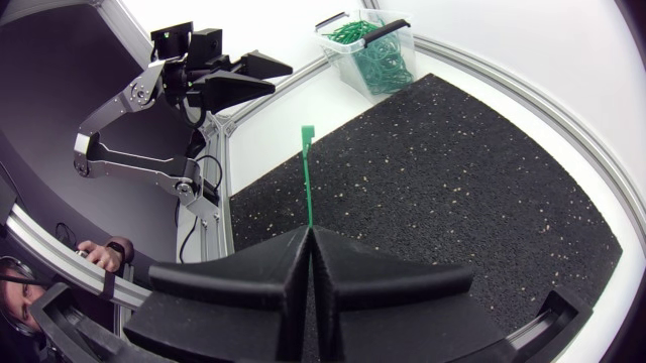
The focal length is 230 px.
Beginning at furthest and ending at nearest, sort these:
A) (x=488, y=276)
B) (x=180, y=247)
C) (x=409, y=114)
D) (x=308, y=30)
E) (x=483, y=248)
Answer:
(x=308, y=30), (x=180, y=247), (x=409, y=114), (x=483, y=248), (x=488, y=276)

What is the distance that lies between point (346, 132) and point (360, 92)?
14.4 centimetres

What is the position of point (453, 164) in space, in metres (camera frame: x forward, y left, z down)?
(0.326, -0.229, -0.009)

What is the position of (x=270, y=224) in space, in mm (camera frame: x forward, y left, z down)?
(429, 84, 105)

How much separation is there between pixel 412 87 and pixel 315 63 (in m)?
0.397

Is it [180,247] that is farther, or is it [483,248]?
[180,247]

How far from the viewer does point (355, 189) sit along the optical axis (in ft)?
1.281

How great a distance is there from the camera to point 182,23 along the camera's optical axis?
24.1 centimetres

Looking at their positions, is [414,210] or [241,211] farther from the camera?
[241,211]

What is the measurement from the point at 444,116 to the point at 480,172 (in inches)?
5.80

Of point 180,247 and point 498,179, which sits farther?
point 180,247

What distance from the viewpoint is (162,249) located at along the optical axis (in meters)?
1.082

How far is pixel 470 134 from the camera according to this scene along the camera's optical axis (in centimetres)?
33.8

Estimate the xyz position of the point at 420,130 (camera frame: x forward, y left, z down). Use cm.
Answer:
(39.9, -20.3, -7.5)

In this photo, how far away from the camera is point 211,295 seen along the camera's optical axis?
36 millimetres

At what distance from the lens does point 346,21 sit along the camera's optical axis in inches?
23.18

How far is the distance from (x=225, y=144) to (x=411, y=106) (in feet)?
1.863

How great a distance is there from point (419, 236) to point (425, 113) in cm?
25.6

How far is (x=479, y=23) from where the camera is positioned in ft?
1.105

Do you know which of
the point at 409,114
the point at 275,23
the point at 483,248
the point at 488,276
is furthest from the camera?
the point at 275,23

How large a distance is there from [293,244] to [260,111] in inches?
30.03

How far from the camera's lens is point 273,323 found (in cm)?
3.4

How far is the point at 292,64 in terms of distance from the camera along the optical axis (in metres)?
0.758
